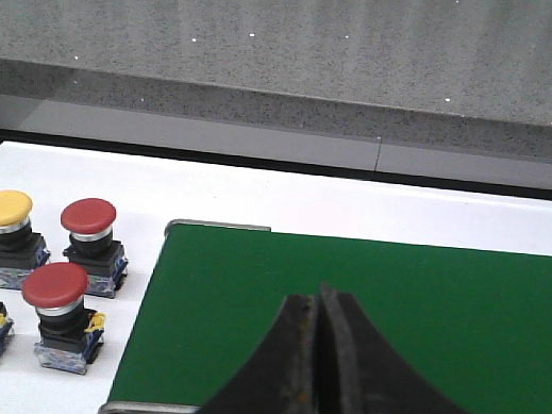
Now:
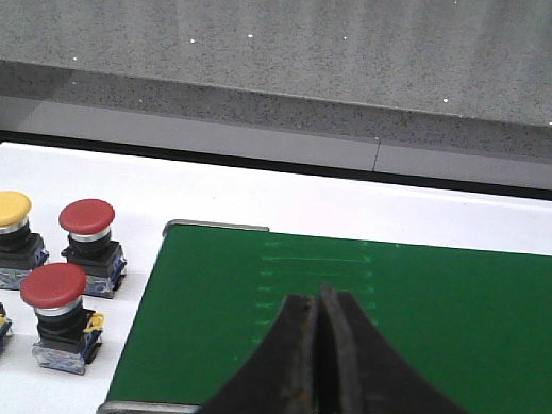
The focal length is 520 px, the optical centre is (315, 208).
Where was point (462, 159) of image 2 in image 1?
[463, 158]
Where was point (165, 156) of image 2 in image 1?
[166, 156]
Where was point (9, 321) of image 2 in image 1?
[10, 321]
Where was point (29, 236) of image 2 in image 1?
[30, 236]
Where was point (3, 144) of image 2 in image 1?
[4, 143]
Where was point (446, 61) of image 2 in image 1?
[448, 60]
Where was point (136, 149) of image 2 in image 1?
[138, 148]
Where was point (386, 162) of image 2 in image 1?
[388, 161]
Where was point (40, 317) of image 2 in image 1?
[42, 317]
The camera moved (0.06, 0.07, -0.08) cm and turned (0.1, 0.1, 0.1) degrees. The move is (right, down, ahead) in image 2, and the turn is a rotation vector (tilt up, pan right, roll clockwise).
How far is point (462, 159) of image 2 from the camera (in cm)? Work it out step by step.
Match in image 1: (463, 158)
Lens distortion: small
Without the rotation = (463, 158) rotated by (-0.1, -0.1, -0.1) degrees = (462, 159)
Disparity in x = 462 - 462 = 0 px, too small to triangulate
Estimated depth: about 58.1 cm
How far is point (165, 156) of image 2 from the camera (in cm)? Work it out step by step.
Match in image 1: (166, 156)
Lens distortion: small
Without the rotation = (166, 156) rotated by (-0.1, -0.1, -0.1) degrees = (165, 157)
Disparity in y = 157 - 156 = 1 px, too small to triangulate
Estimated depth: about 59.7 cm
